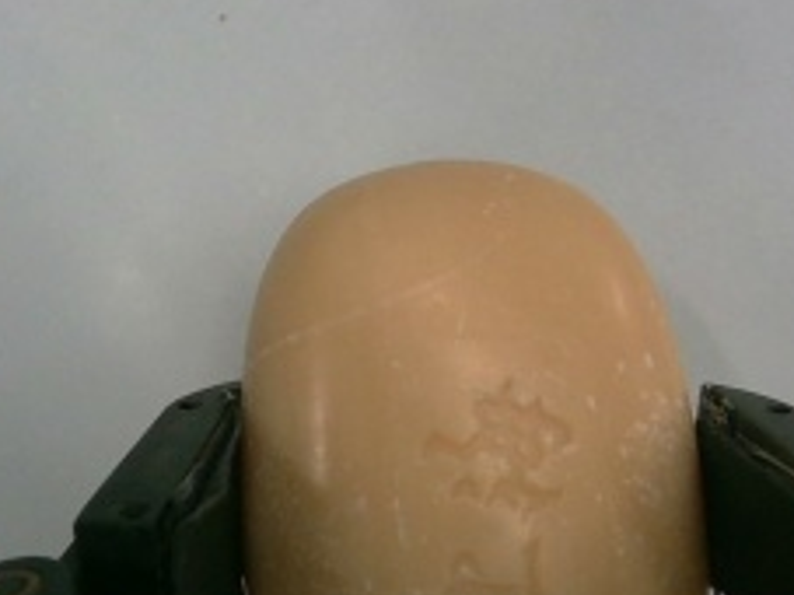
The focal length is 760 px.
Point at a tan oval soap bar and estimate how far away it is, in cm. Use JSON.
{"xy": [470, 491], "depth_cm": 7.7}
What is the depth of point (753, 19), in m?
0.161
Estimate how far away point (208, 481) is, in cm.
8.0
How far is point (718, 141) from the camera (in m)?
0.155
